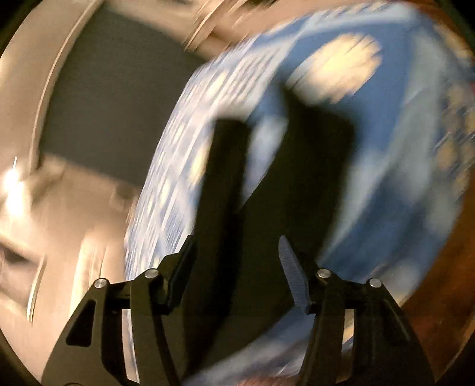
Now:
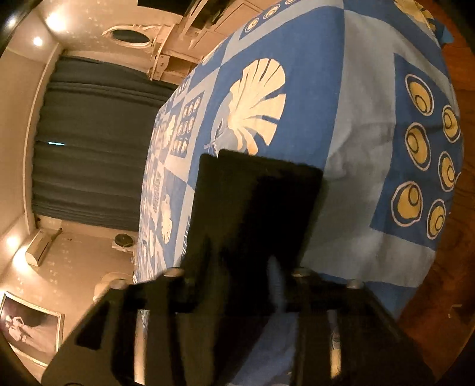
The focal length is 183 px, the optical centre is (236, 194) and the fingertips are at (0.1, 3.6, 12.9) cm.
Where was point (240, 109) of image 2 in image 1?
[323, 70]
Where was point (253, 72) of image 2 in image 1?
[337, 49]
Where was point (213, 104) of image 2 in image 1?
[288, 65]
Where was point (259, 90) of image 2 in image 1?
[344, 61]
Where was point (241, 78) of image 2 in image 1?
[324, 50]
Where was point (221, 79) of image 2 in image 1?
[299, 48]
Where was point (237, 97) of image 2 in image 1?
[320, 62]
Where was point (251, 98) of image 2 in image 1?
[336, 64]
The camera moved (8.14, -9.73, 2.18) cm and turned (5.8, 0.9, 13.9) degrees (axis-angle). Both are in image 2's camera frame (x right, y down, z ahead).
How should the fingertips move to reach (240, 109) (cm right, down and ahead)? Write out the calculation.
Same point in image 1: (323, 70)
Lens distortion: too large to triangulate
Depth: about 19.6 cm
Right of the camera: about 0.4 cm
Down from the camera: about -9.8 cm
Offset = (right, down, depth) - fingertips = (0.4, -9.8, 19.6) - (0.1, 3.6, 12.9) = (0.3, -13.4, 6.7) cm
Between the fingers? no
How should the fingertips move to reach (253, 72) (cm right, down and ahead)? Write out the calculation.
Same point in image 1: (337, 49)
Lens distortion: too large to triangulate
Depth: about 18.4 cm
Right of the camera: about 1.9 cm
Down from the camera: about -14.6 cm
Offset = (right, down, depth) - fingertips = (1.9, -14.6, 18.4) - (0.1, 3.6, 12.9) = (1.8, -18.2, 5.5) cm
Between the fingers? no
